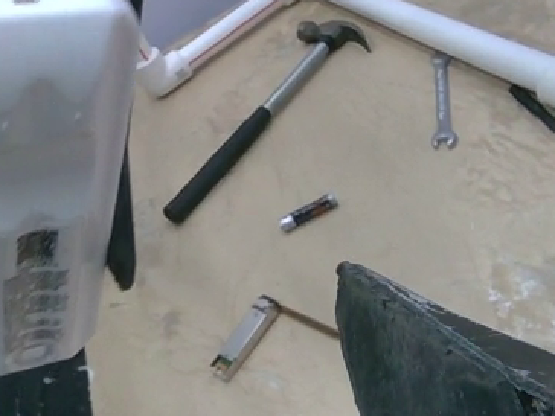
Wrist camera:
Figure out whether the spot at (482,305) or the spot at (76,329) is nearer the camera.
For the spot at (76,329) versus the spot at (482,305), closer to the camera is the spot at (76,329).
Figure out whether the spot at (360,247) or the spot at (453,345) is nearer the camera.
For the spot at (453,345) versus the spot at (360,247), closer to the camera is the spot at (453,345).
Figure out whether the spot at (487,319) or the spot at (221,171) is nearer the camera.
For the spot at (221,171) versus the spot at (487,319), closer to the camera is the spot at (487,319).
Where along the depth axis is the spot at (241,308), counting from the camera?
Along the camera's viewing axis, the spot at (241,308) is 45.0 cm out.
